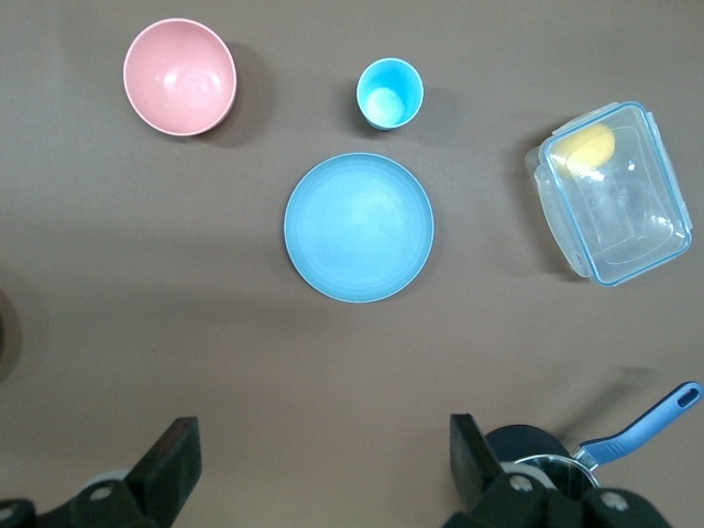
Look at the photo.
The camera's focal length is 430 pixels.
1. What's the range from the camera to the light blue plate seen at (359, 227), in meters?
0.585 meters
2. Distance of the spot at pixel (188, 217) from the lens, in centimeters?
58.6 centimeters
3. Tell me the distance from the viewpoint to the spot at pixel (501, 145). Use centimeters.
57.5 centimeters
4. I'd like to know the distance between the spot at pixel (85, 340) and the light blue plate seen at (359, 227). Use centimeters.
42.7 centimeters
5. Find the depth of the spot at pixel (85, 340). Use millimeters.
610 millimeters
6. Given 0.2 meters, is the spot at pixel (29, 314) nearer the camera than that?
Nope
